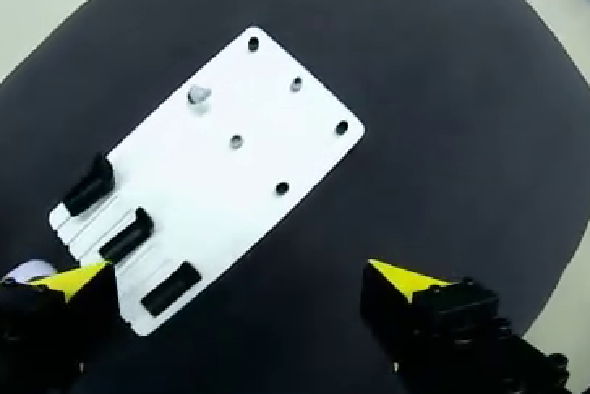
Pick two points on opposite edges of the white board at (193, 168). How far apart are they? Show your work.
True span ≈ 15.8 cm
Edges: (147, 119), (260, 239)
Span in pixels = √((260 − 147)² + (239 − 119)²) = 165 px
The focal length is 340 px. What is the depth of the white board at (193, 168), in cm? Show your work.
Distance from the camera = focal length × true span / span in pixels = 340 × 15.8 / 165 = 32.6 cm
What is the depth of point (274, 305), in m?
0.29
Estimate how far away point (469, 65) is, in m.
0.34
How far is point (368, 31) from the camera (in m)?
0.35
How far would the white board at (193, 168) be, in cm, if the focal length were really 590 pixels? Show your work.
Distance from the camera = focal length × true span / span in pixels = 590 × 15.8 / 165 = 56.5 cm
